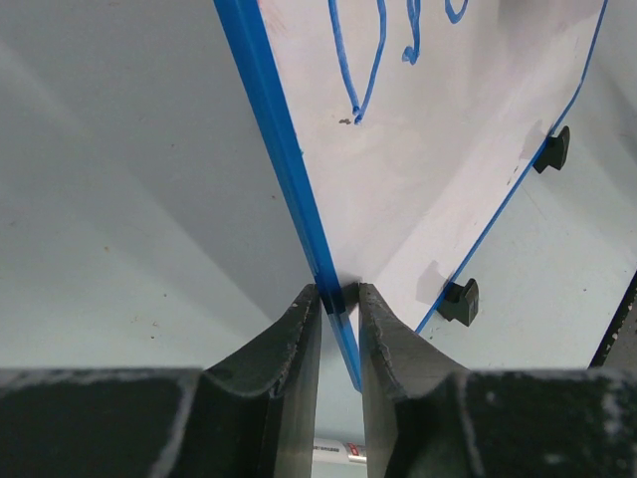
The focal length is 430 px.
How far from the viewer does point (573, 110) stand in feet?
1.17

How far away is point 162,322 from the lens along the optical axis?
20.5 centimetres

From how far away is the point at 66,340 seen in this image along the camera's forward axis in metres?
0.19

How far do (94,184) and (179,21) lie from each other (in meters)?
0.11

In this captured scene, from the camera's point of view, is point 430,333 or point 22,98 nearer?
point 22,98

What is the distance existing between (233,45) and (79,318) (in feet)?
0.53

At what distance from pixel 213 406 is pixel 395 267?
14.0 centimetres

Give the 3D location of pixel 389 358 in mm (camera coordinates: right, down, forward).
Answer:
(14, 23, 81)

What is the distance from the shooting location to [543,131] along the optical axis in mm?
278

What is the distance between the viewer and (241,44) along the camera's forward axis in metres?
0.08

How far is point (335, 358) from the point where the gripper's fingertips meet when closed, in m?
0.09

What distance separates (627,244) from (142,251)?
14.62 inches

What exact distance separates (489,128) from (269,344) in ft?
0.50

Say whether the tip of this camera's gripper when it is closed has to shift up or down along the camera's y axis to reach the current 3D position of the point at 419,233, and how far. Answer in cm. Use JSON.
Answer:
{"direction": "up", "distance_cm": 2.2}

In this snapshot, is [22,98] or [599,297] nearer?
[22,98]

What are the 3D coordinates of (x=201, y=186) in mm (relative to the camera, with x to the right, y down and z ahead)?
(-60, -27, 227)

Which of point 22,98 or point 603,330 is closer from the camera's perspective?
point 22,98

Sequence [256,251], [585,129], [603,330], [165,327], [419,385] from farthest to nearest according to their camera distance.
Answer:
1. [585,129]
2. [603,330]
3. [256,251]
4. [165,327]
5. [419,385]

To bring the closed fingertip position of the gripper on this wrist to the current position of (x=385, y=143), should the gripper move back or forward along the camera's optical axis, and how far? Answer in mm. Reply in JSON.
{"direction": "back", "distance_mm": 23}

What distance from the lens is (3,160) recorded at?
7.80 inches

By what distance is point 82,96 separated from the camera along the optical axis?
0.22 meters

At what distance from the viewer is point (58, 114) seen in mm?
210

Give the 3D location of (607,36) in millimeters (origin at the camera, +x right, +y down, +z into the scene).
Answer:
(288, -202, 406)

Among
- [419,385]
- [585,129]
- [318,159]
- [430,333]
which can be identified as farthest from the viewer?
[585,129]

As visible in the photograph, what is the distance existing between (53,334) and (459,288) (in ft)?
0.66

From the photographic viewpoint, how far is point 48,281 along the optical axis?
0.19m

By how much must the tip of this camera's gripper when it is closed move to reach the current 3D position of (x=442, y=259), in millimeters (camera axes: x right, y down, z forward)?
(57, -9, 69)
